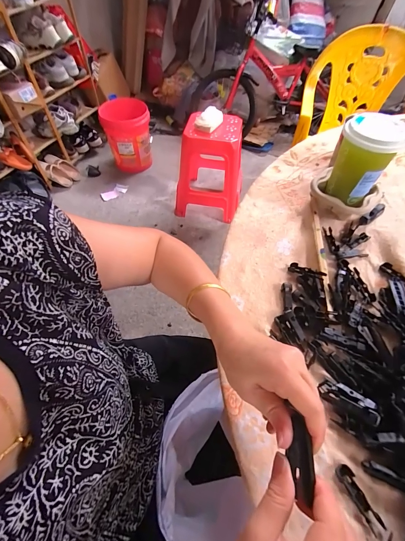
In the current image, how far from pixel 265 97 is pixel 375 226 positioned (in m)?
1.967

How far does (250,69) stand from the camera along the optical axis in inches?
72.20

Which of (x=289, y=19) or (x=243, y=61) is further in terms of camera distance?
(x=289, y=19)

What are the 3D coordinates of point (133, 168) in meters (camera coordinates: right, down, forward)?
(-0.446, -0.662, 1.692)

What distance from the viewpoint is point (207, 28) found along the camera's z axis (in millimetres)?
1695

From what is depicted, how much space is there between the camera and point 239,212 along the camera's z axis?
48.9 cm

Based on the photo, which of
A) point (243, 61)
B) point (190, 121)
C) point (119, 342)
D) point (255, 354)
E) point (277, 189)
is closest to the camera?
point (255, 354)

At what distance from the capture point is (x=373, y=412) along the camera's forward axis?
0.276 metres

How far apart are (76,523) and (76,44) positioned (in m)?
1.917

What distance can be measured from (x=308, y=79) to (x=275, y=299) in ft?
4.656

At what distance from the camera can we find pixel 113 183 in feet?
5.541

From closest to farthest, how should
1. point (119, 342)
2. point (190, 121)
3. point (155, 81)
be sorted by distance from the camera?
point (119, 342) → point (190, 121) → point (155, 81)

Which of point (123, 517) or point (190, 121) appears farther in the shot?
point (190, 121)

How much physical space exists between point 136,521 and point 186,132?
4.370ft

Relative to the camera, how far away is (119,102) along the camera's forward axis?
1584mm

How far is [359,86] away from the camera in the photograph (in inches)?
55.74

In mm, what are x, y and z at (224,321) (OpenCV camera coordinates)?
(23, 55, 282)

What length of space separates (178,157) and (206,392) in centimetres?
167.2

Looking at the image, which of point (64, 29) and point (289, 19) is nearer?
point (64, 29)

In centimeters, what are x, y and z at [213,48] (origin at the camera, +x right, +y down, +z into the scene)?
(7.2, -147.3, 173.3)

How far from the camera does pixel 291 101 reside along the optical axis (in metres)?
1.940

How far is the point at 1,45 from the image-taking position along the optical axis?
1068 mm

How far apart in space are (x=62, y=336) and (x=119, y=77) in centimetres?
214.3
